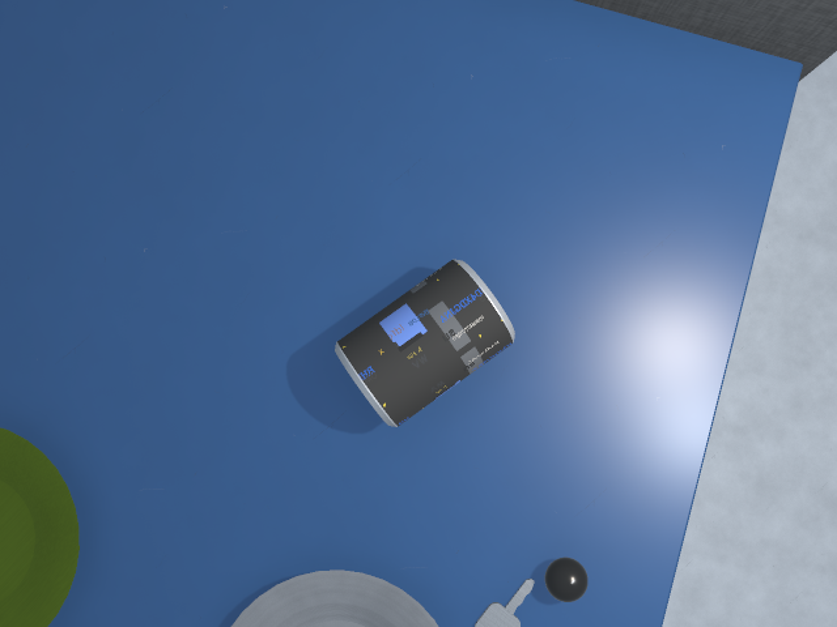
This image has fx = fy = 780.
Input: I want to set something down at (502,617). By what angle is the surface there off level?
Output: ~1°
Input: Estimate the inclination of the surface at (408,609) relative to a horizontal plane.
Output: ~18°
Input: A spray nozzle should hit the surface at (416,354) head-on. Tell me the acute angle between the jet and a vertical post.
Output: ~8°
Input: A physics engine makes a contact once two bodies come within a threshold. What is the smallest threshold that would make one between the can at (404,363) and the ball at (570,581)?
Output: ~0.15 m
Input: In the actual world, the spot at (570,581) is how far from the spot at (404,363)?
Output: ~0.20 m
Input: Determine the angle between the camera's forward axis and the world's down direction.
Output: ~6°
